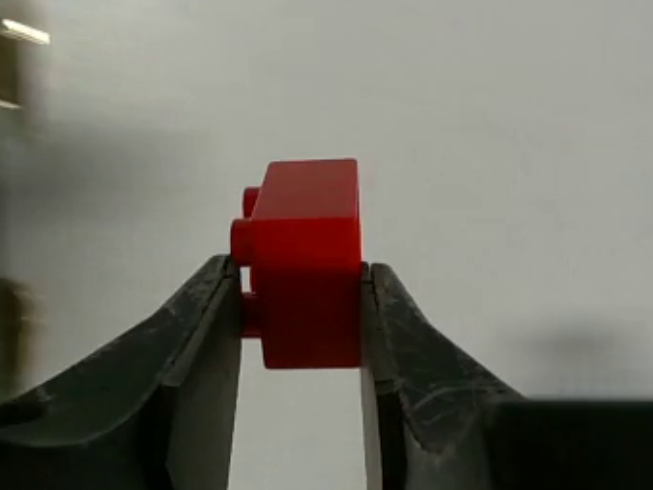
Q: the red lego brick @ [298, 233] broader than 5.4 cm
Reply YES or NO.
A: NO.
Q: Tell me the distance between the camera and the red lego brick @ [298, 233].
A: 13.5 cm.
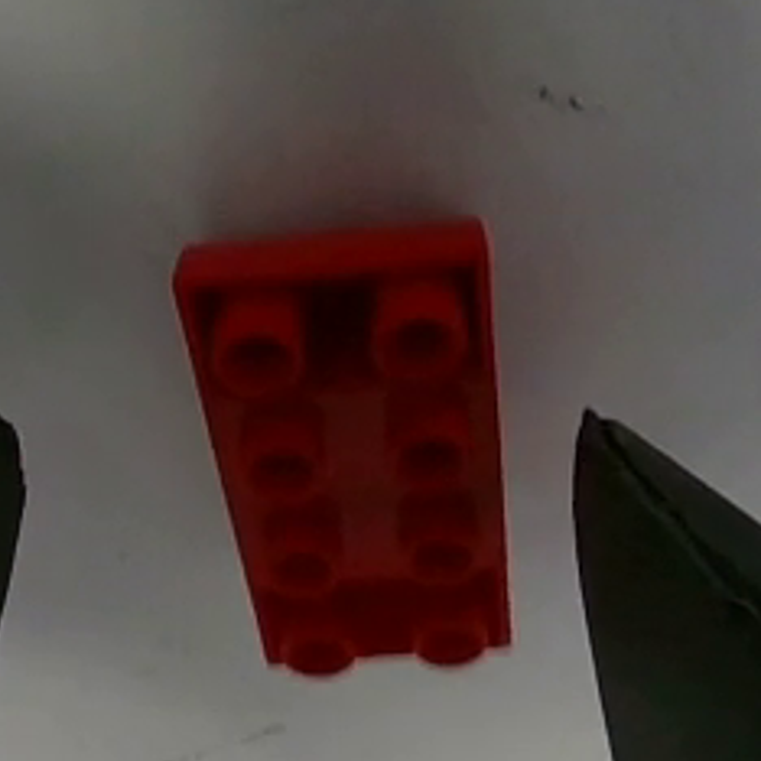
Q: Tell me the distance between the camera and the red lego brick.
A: 13.5 cm.
